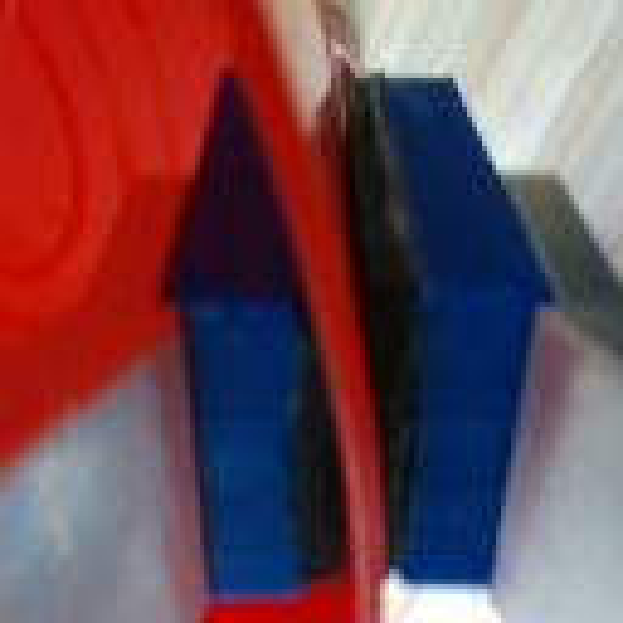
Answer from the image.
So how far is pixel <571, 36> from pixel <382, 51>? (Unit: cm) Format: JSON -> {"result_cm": 16.7}
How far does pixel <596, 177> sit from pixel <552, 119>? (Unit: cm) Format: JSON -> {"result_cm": 6.3}
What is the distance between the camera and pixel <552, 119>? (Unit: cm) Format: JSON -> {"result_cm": 56.3}
